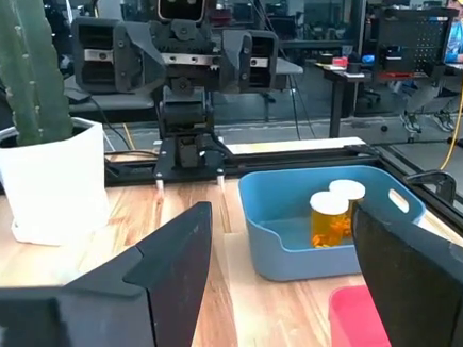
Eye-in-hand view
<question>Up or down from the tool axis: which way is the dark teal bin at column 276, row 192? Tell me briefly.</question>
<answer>It's down in the gripper's frame.</answer>
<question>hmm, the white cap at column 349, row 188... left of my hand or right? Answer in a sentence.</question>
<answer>In this image, the white cap at column 349, row 188 sits on the gripper's right.</answer>
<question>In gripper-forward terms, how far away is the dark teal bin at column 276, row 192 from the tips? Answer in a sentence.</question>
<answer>Measured along the approach axis, the fingertips are short of the dark teal bin by 34.4 centimeters.</answer>
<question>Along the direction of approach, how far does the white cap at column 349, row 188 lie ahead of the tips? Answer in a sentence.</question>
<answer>Ignoring sideways offset, the white cap at column 349, row 188 is ahead of the fingertips along the approach axis by 31.4 centimeters.</answer>
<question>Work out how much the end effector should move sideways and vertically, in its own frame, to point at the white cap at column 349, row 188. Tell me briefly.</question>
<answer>Move 11.3 centimeters to the right and 14.4 centimeters down.</answer>
